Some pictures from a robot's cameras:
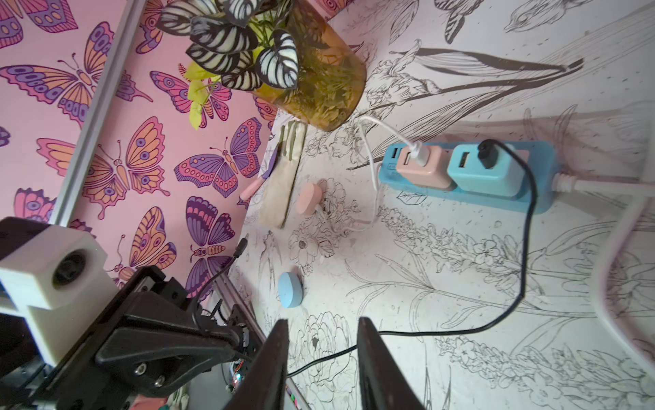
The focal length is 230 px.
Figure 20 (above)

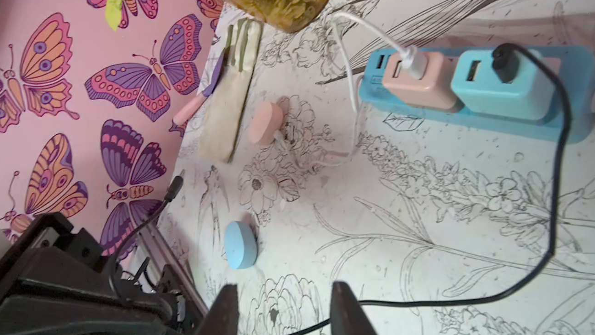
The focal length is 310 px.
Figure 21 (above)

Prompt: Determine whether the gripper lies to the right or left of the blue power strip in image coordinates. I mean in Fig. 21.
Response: left

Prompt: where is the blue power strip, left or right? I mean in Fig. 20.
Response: right

